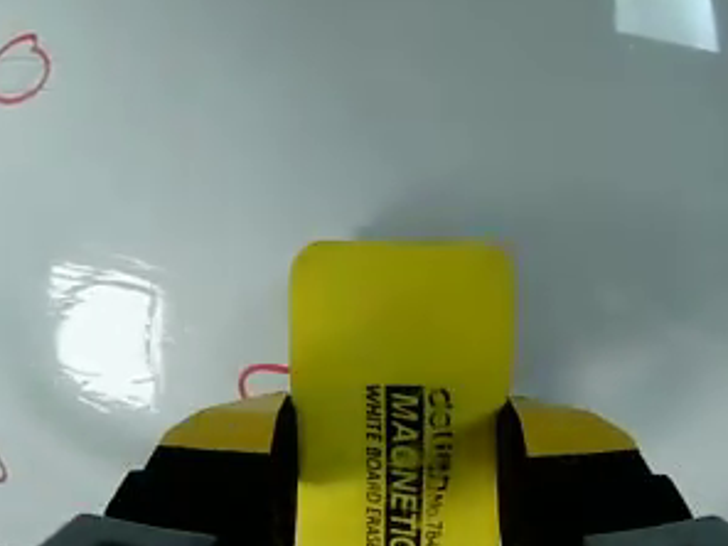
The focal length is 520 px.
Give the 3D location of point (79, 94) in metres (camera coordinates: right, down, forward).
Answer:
(-0.100, -0.057, 0.153)

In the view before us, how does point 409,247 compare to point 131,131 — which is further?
point 131,131

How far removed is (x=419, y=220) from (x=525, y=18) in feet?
0.24

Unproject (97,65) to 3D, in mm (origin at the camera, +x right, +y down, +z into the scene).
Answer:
(-94, -67, 152)

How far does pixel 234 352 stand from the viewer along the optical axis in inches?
6.29

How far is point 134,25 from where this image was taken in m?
0.15

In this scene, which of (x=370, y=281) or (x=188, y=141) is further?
(x=188, y=141)

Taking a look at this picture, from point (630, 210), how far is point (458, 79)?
7.0cm

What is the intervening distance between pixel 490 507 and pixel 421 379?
33 mm

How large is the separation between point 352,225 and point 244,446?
8.3cm

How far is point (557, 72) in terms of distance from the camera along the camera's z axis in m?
0.15

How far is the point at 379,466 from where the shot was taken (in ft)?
0.34

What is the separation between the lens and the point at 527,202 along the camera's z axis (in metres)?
0.15

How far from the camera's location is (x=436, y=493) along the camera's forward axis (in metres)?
0.10

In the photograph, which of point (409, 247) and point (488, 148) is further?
point (488, 148)

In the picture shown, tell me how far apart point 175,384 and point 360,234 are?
0.08m

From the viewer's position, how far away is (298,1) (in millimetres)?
148

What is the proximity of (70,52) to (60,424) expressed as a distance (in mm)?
135

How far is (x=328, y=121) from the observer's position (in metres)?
0.15

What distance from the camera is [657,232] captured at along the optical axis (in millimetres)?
152

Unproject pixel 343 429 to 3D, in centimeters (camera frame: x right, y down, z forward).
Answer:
(-0.5, 3.3, 10.5)
